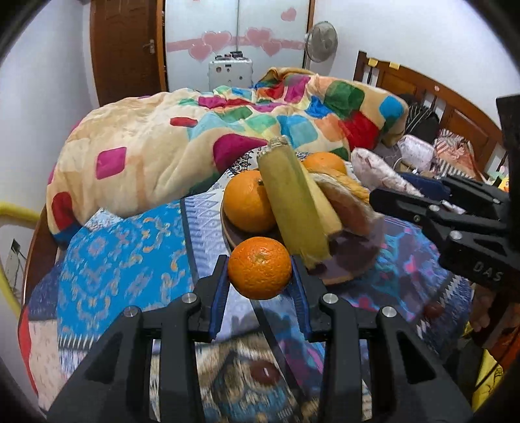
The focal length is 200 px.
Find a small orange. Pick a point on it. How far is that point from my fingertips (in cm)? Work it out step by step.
Where the fingertips would meet: pixel (260, 261), depth ~ 13.1 cm
Small orange: pixel (259, 265), depth ~ 10.0 cm
Ahead = object depth - fingertip depth = 10.0 - 13.1 = -3.1 cm
Right of the fingertips ~ 0.0 cm
Down from the fingertips ~ -0.7 cm
Total distance = sqrt(ahead**2 + right**2 + down**2) = sqrt((-3.1)**2 + 0.0**2 + (-0.7)**2) = 3.2 cm
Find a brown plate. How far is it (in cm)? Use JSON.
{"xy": [354, 254], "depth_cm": 19.1}
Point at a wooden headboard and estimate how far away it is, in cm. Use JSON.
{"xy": [399, 78], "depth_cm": 91.3}
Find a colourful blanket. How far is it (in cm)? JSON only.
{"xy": [138, 155], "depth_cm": 39.3}
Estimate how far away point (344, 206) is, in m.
0.200
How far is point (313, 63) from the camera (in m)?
1.550
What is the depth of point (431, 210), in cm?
9.0
